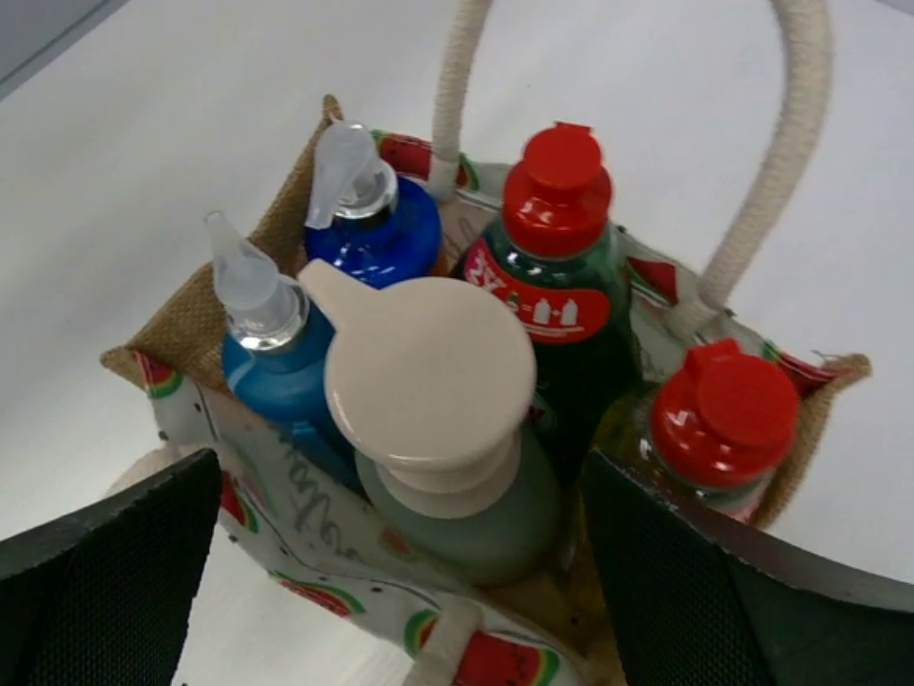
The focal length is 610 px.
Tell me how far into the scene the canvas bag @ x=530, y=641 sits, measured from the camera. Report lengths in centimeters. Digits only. 18.4
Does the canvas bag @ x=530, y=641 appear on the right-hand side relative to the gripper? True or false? True
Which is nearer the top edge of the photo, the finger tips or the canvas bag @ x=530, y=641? The finger tips
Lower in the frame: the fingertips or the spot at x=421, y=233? The fingertips
